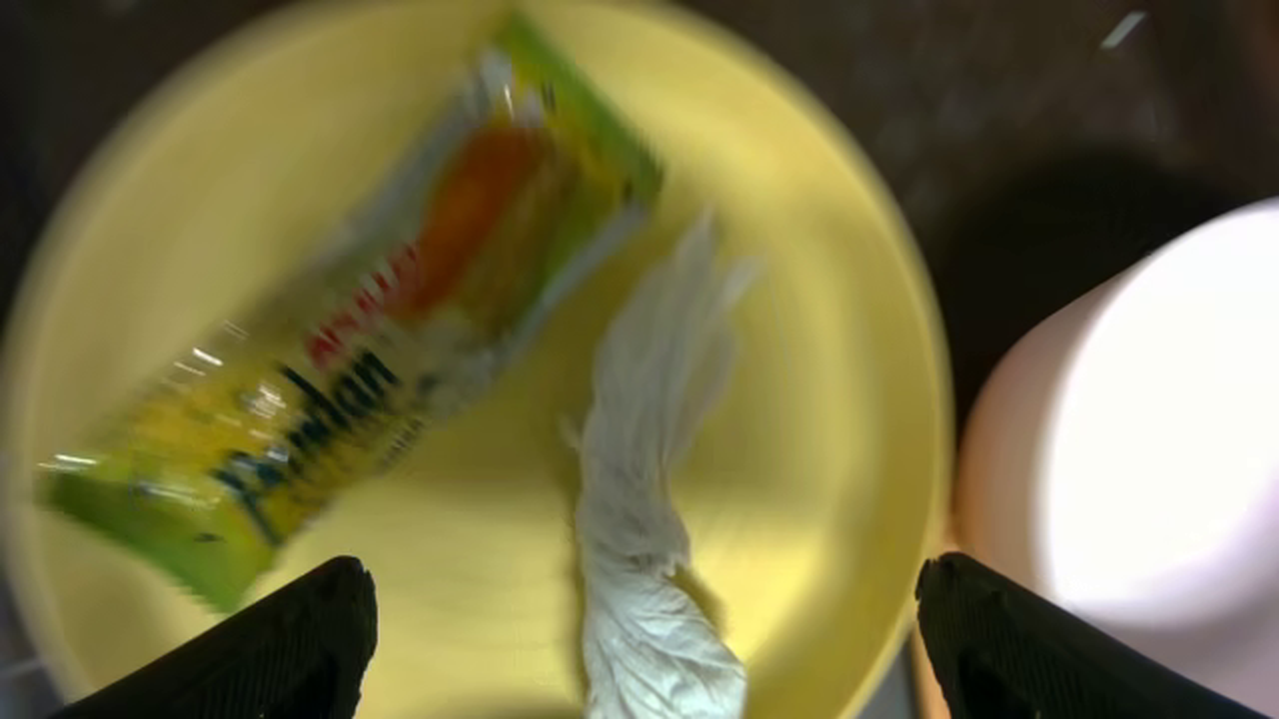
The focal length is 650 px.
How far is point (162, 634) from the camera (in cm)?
13.1
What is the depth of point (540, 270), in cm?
14.4
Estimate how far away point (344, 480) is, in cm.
14.3
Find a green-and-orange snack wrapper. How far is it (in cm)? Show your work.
Position in the image: (308, 388)
Endpoints: (133, 550), (604, 102)
Size in the image = √((604 - 133)² + (550 - 102)²) = 650 px
Real size ≈ 13.4 cm
Distance from the camera = focal length · real size / size in the image = 650 · 13.4 / 650 = 13.4 cm
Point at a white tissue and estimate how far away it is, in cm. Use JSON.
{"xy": [664, 670], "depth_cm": 14.8}
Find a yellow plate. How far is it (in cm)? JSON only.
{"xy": [236, 166], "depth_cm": 13.9}
